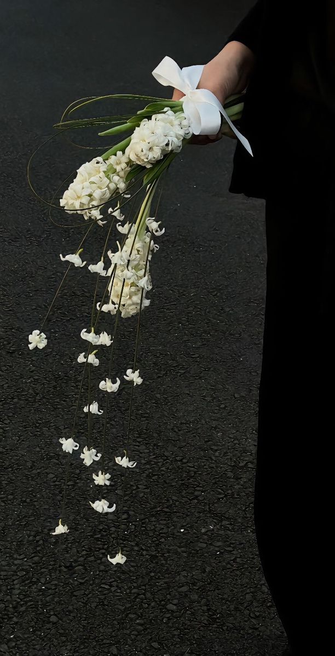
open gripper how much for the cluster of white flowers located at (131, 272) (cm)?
5

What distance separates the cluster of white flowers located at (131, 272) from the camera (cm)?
133

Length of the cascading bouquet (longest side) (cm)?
55

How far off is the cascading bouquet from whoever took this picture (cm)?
137

